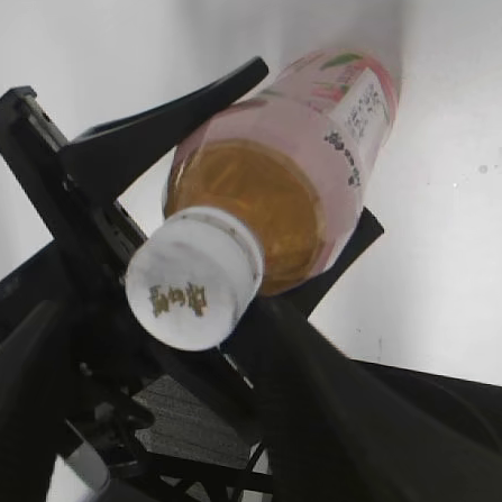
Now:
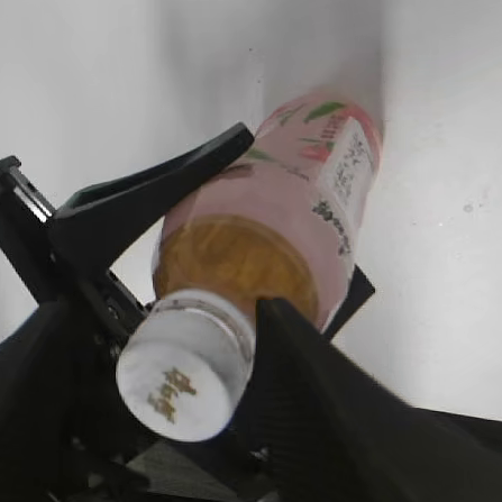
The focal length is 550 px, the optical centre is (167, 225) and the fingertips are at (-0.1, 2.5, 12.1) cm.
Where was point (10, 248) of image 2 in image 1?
[23, 173]
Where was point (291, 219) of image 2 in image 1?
[302, 147]
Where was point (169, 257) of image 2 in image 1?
[180, 179]
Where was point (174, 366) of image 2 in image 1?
[182, 269]
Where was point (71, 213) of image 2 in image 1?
[84, 140]
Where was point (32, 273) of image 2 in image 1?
[43, 198]
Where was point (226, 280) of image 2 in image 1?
[236, 199]
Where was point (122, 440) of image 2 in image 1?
[128, 369]
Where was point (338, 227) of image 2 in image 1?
[349, 158]
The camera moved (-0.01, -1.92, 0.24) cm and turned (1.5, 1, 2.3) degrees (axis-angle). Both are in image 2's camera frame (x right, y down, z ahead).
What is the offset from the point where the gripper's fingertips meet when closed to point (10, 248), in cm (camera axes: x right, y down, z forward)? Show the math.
In image 1: (23, 173)
Lens distortion: small
Without the rotation = (23, 173) rotated by (-1.5, -1, -2.3) degrees = (11, 193)
Shift in y = 193 − 248 = -55 px
Pixels from centre = 193 − 225 = -32 px
Depth = (focal length × move down − pixels from centre × move ahead) ÷ shift = (550 × (-1.92) − (-32) × 0.24) ÷ (-55) = (-1056 − (-7.68)) ÷ (-55) = -1048.32 ÷ (-55) = 19.1 cm
Right of the camera = (x − centre x) × depth ÷ focal length = (10 − 167) × 19.1 ÷ 550 = -5.5 cm
Down from the camera = (y − centre y) × depth ÷ focal length = (248 − 225) × 19.1 ÷ 550 = 0.8 cm
Offset = (right, down, depth) − fingertips = (-5.5, 0.8, 19.1) − (-0.1, 2.5, 12.1) = (-5.4, -1.7, 7.0) cm
Between the fingers? no
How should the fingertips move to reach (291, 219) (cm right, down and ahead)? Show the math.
In image 1: (302, 147)
Lens distortion: small
Without the rotation = (302, 147) rotated by (-1.5, -1, -2.3) degrees = (288, 157)
Shift in y = 157 − 219 = -62 px
Pixels from centre = 157 − 225 = -68 px
Depth = (focal length × move down − pixels from centre × move ahead) ÷ shift = (550 × (-1.92) − (-68) × 0.24) ÷ (-62) = (-1056 − (-16.32)) ÷ (-62) = -1039.68 ÷ (-62) = 16.8 cm
Right of the camera = (x − centre x) × depth ÷ focal length = (291 − 167) × 16.8 ÷ 550 = 3.8 cm
Down from the camera = (y − centre y) × depth ÷ focal length = (219 − 225) × 16.8 ÷ 550 = -0.2 cm
Offset = (right, down, depth) − fingertips = (3.8, -0.2, 16.8) − (-0.1, 2.5, 12.1) = (3.9, -2.7, 4.7) cm
Between the fingers? no
